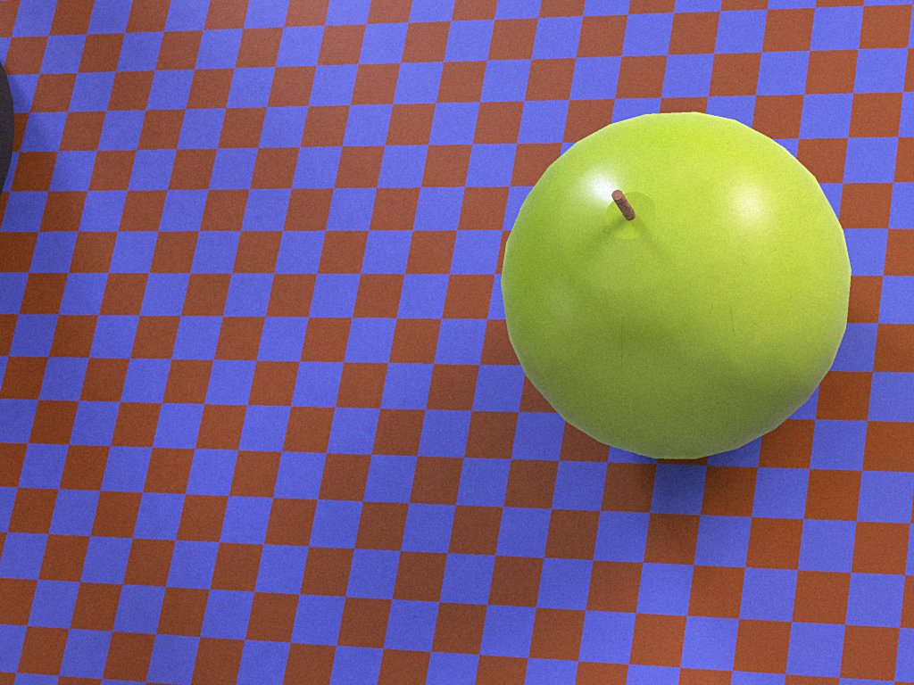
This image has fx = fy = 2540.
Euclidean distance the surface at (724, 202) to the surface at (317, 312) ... 6 inches
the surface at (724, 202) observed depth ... 22 inches
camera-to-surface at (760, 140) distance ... 23 inches
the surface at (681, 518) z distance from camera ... 24 inches
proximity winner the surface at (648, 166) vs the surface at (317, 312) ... the surface at (648, 166)
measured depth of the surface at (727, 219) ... 22 inches
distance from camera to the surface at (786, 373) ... 22 inches
